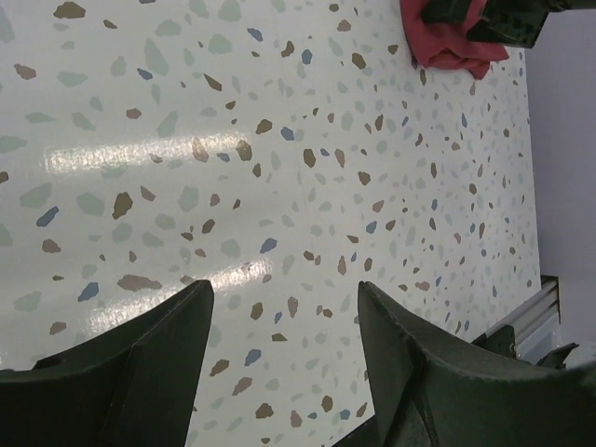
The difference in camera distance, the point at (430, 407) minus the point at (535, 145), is -60.7 cm.
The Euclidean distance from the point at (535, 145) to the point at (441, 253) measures 35.6 cm.
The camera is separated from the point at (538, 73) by 64.2 cm.
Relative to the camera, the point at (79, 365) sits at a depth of 6.6 cm.
